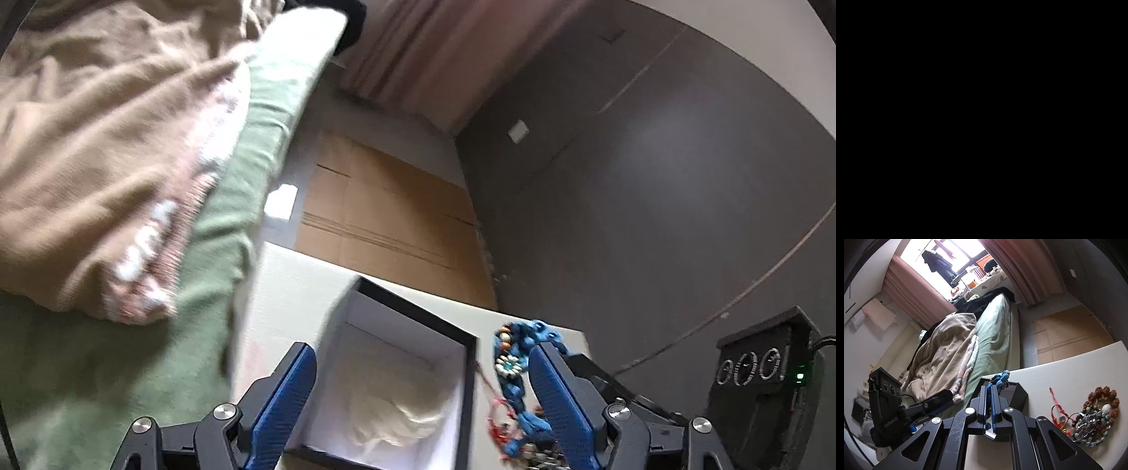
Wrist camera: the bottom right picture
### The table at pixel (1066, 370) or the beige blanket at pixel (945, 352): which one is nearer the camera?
table

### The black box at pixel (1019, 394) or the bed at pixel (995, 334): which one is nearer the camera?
black box

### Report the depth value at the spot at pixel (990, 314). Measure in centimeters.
71.7

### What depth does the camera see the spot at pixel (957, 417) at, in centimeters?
6.8

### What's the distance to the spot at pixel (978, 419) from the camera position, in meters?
0.073

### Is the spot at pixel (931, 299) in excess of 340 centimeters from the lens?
nope

